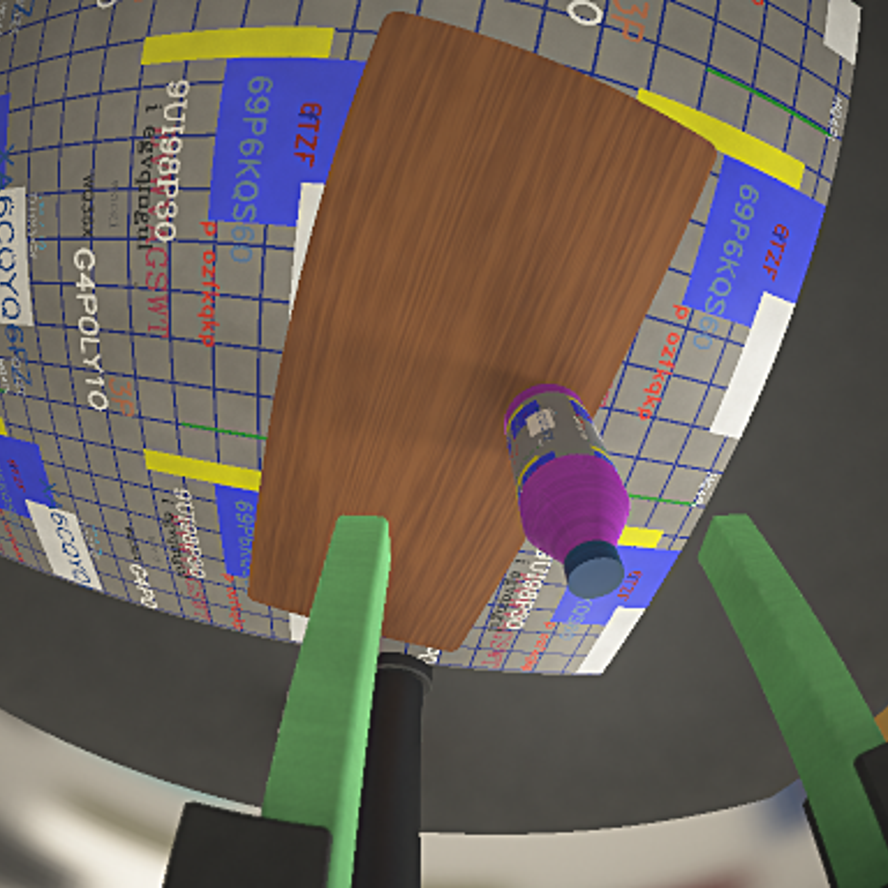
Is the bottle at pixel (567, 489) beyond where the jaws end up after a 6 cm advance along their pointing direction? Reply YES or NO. YES
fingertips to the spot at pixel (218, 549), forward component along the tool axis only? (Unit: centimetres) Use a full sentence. Looking down the gripper's axis, the fingertips are behind the spot at pixel (218, 549) by 24.0 cm.
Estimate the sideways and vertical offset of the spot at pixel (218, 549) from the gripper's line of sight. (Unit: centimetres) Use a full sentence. The horizontal and vertical correction to target the spot at pixel (218, 549) is 26.3 cm left and 22.9 cm down.
